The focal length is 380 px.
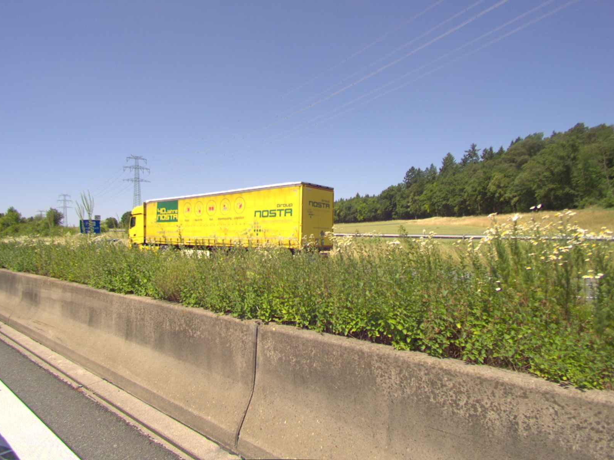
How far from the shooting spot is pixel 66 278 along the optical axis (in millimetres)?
5485

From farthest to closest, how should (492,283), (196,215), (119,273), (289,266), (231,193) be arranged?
(196,215) > (231,193) > (119,273) > (289,266) > (492,283)

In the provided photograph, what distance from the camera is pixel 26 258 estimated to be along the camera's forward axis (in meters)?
7.44

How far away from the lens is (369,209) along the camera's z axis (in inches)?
701

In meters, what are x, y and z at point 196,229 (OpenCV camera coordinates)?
(-6.39, -0.03, 21.72)

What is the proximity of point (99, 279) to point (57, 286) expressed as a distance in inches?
44.8

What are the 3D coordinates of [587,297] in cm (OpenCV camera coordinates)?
(714, 168, 1037)

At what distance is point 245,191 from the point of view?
19.3 metres

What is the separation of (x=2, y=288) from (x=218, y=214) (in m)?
13.7

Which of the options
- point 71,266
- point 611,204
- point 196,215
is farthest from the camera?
point 611,204

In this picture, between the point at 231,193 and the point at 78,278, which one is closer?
the point at 78,278

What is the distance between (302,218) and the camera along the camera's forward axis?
1698cm

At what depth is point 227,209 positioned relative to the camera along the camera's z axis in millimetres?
20078

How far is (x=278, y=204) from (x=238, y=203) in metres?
2.79

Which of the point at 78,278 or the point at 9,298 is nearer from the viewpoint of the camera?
the point at 78,278

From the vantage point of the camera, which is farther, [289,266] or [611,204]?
[611,204]

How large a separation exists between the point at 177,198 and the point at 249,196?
6.32 metres

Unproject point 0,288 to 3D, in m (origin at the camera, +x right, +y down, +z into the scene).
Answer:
(-6.09, 1.12, 7.18)

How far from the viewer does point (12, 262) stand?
6.93 metres

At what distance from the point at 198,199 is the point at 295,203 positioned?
7.25m

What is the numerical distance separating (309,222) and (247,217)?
12.9 ft

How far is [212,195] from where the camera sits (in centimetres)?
2088

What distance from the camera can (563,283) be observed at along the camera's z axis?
2.57m
